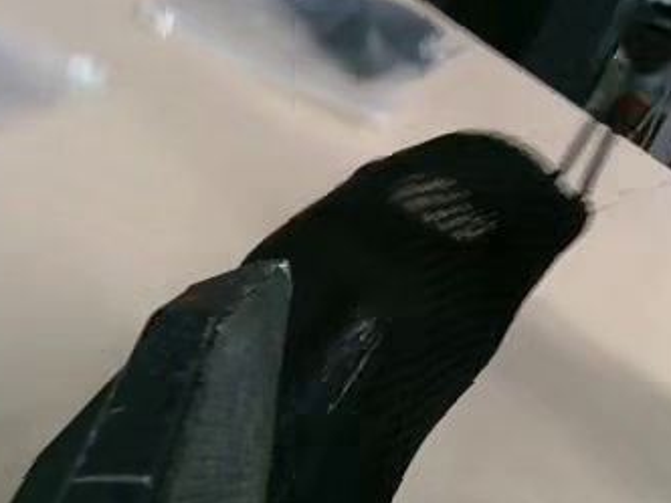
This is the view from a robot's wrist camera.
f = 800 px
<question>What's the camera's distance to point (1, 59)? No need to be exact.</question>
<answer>39cm</answer>
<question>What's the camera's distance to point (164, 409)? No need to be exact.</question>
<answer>7cm</answer>
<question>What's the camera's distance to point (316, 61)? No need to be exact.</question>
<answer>53cm</answer>
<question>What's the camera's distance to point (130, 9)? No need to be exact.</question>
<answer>50cm</answer>
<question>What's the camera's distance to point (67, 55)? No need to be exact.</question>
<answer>42cm</answer>
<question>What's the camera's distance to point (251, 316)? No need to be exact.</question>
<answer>8cm</answer>
